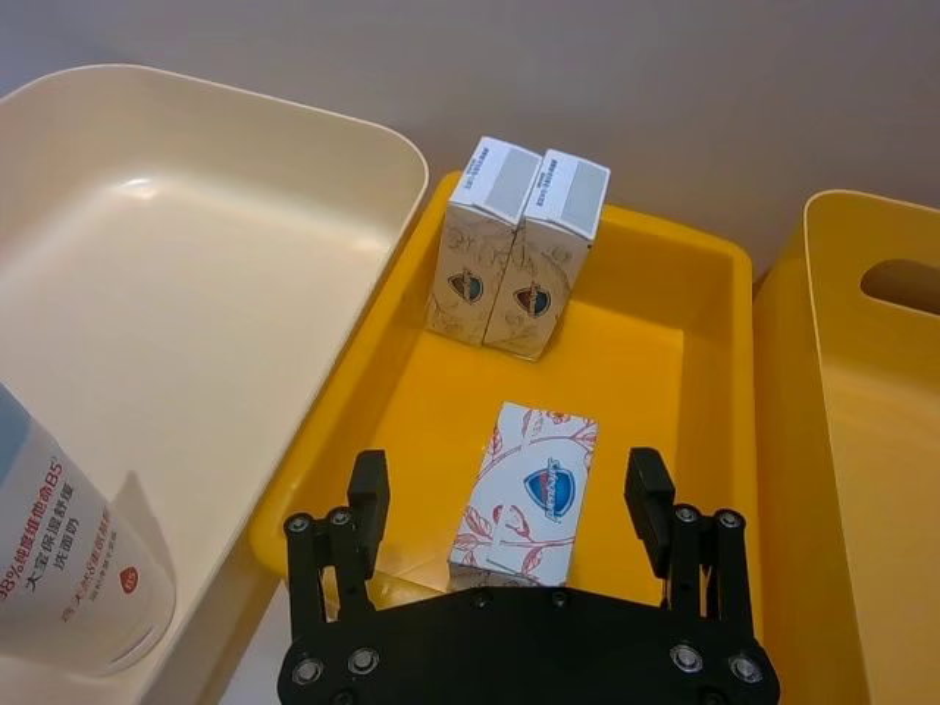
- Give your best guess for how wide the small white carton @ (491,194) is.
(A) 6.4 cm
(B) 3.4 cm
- B
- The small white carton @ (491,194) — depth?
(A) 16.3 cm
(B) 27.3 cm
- B
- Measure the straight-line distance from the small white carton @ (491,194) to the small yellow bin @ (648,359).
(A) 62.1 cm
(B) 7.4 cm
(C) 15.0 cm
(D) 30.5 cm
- C
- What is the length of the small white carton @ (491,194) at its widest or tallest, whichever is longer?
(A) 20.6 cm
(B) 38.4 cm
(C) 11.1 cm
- C
